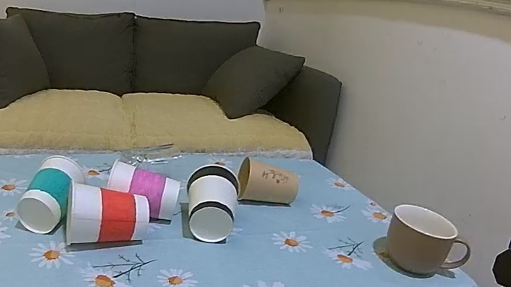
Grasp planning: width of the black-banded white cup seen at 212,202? 6.3 centimetres
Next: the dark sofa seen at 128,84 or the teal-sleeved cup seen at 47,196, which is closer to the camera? the teal-sleeved cup
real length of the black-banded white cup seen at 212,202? 10.4 centimetres
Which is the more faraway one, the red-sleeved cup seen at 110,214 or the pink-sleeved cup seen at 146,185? the pink-sleeved cup
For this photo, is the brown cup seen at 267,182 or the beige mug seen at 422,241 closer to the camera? the beige mug
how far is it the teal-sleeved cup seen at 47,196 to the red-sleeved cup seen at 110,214 8.4 centimetres
